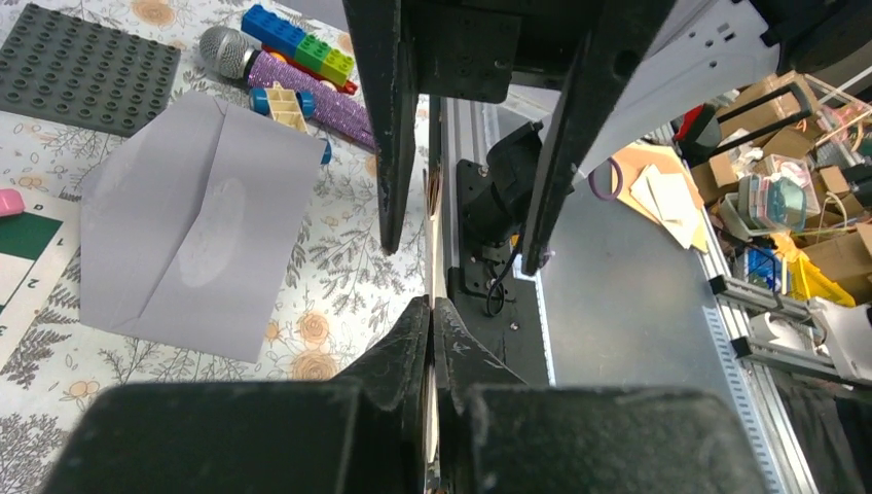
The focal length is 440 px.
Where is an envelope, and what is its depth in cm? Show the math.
Pixel: (194, 195)
Endpoints: (147, 339), (226, 101)
Apparent size = sqrt((226 - 147)**2 + (339 - 101)**2) = 251 px
True size ~ 21.8 cm
Depth = focal length * true size / apparent size = 440 * 21.8 / 251 = 38.2 cm
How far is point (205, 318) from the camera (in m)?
0.360
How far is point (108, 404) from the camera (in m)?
0.033
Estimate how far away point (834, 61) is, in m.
0.354
